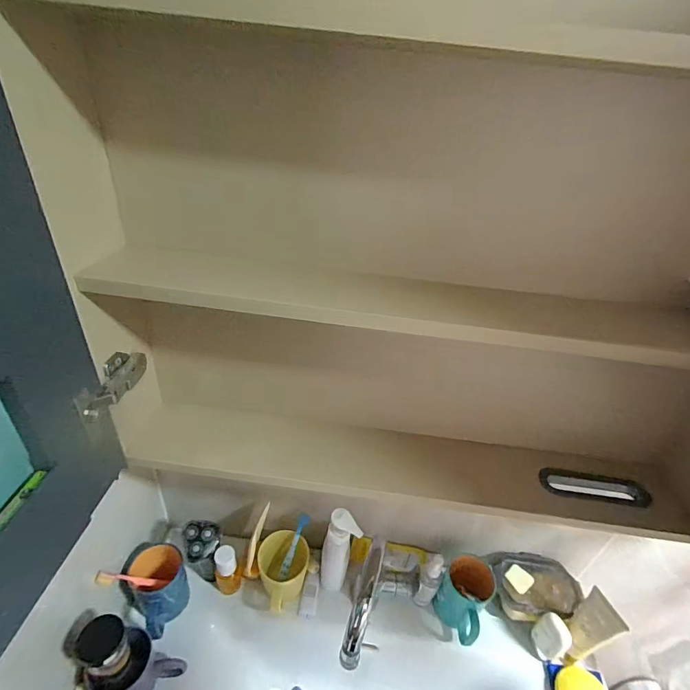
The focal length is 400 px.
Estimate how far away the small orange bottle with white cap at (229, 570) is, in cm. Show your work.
Endpoints: (225, 544), (229, 595)
True size ≈ 8.7 cm
Size in the image = √((229 − 225)² + (595 − 544)²) = 51 px
Distance from the camera = focal length × true size / size in the image = 400 × 8.7 / 51 = 68.2 cm
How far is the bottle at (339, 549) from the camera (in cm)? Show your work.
Endpoints: (350, 512), (329, 591)
True size ≈ 13.3 cm
Size in the image = √((350 − 329)² + (591 − 512)²) = 82 px
Distance from the camera = focal length × true size / size in the image = 400 × 13.3 / 82 = 64.9 cm
